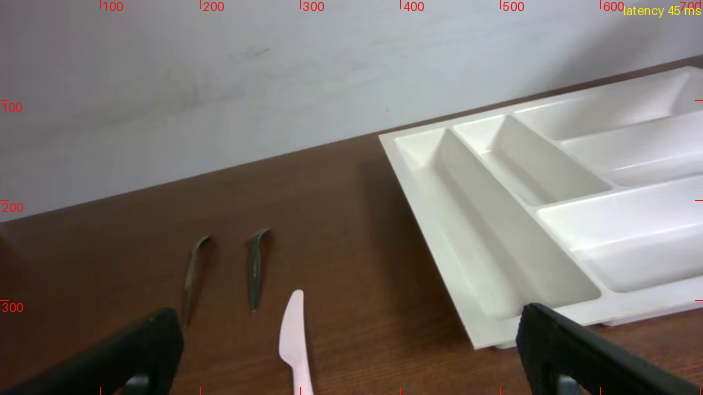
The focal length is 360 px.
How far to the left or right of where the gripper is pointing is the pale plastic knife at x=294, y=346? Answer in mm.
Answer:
46 mm to the left
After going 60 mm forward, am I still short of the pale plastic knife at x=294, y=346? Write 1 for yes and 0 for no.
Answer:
1
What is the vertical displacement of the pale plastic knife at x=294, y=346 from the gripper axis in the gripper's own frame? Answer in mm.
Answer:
161 mm down
